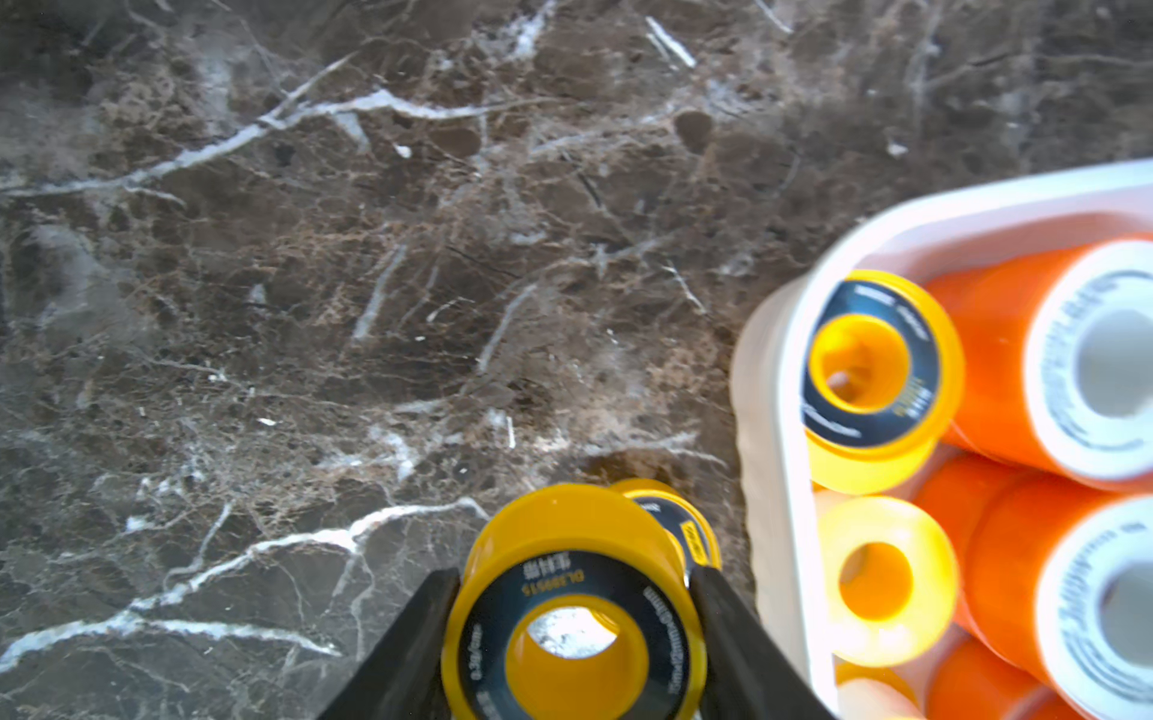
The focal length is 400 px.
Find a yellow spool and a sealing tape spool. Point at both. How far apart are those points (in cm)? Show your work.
Yellow spool: at (886, 343), depth ~ 12.8 cm
Sealing tape spool: at (570, 548), depth ~ 7.7 cm
Difference across the image ~ 10.8 cm
Depth difference = 12.8 - 7.7 = 5.1 cm
Total distance = sqrt(difference across the image**2 + depth difference**2) = sqrt(10.8**2 + 5.1**2) = 11.9 cm
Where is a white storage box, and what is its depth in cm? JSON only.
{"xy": [1042, 206], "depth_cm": 11.3}
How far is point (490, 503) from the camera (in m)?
0.171
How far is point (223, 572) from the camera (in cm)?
17.2
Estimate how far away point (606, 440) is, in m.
0.171
